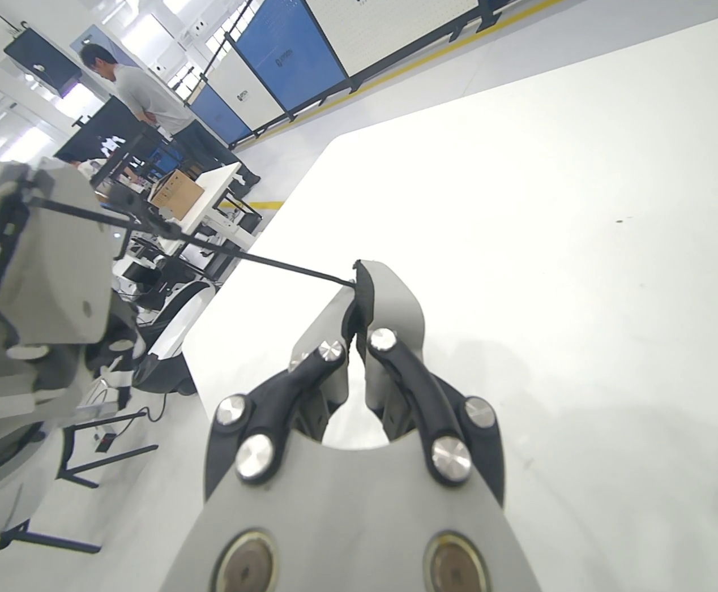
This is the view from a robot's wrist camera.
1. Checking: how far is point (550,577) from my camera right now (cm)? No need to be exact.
That's 13 centimeters.
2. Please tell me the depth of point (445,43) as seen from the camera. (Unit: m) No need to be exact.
Point (445,43) sits about 1.83 meters away.
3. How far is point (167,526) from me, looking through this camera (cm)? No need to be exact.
Around 135 centimeters.
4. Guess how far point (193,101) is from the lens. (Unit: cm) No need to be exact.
I'd estimate 373 centimeters.
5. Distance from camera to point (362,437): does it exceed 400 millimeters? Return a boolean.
false
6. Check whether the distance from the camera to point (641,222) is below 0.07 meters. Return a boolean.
false
